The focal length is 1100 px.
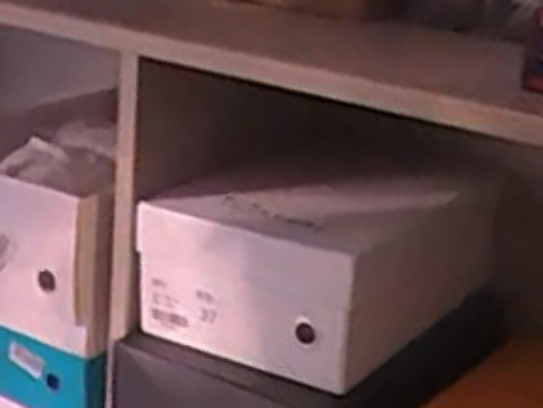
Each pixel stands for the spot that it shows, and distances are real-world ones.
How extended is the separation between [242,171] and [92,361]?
292 mm

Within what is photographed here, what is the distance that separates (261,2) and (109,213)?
0.257m

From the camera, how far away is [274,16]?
3.369ft

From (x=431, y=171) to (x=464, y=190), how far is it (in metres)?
0.036

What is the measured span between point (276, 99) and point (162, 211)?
238 millimetres

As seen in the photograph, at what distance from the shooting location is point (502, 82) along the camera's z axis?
807mm

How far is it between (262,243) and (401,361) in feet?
0.521

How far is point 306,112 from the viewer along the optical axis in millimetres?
1091

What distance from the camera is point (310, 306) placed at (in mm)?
847

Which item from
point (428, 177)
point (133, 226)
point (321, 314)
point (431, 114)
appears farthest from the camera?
point (428, 177)

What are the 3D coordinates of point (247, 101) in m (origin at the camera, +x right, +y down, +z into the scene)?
(-0.025, -0.104, 1.134)

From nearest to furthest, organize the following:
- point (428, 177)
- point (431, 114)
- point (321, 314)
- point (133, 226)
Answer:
1. point (431, 114)
2. point (321, 314)
3. point (133, 226)
4. point (428, 177)

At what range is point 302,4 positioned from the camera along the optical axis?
1016 mm

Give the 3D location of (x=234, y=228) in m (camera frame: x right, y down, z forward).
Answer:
(-0.030, 0.020, 0.880)

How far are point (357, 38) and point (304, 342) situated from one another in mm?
267

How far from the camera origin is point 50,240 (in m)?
0.950

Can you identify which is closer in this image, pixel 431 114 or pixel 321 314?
pixel 431 114

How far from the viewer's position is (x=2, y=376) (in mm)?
1056

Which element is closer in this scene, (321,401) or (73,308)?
(321,401)

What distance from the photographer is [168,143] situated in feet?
3.934

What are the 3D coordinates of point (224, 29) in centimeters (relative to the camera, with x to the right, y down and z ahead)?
(-4.5, -16.6, 107.0)

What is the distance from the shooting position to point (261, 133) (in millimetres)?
1135
